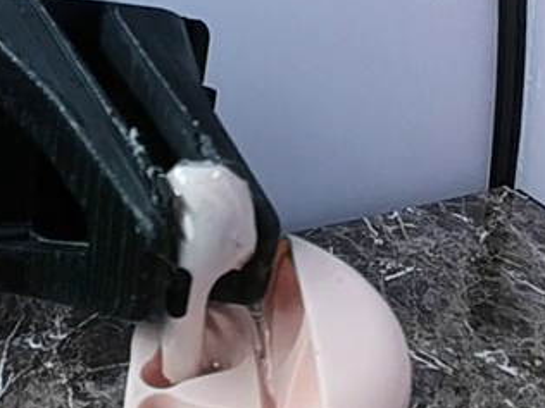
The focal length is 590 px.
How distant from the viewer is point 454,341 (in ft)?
1.697

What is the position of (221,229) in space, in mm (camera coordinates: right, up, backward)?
(-7, -3, -79)

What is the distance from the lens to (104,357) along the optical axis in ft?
1.690

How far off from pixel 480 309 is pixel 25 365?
43.6 centimetres

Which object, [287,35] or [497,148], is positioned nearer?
[287,35]

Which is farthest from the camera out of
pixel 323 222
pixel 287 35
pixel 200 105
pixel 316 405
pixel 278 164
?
pixel 323 222

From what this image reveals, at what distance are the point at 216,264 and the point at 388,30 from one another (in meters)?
0.684

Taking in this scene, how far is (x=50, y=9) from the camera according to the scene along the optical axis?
0.122 meters

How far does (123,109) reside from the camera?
0.116 metres

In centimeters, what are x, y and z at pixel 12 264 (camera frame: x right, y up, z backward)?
(-4.8, -1.2, -10.3)

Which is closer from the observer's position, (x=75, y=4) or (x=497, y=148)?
(x=75, y=4)

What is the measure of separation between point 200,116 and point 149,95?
1.4 centimetres

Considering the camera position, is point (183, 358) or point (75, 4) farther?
point (75, 4)

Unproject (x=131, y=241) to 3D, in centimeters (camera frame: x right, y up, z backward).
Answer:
(-1.9, -0.5, -7.7)

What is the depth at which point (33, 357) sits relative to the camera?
51.0cm

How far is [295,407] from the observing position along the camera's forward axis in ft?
0.247

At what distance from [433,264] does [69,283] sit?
582mm

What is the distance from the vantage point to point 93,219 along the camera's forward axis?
0.083 m

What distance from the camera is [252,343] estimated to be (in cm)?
9.3

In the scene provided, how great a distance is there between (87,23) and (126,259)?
0.238 feet

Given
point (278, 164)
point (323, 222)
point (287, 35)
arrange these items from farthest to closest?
point (323, 222)
point (278, 164)
point (287, 35)

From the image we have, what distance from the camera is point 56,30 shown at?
0.105 meters

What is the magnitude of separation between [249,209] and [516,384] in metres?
0.455
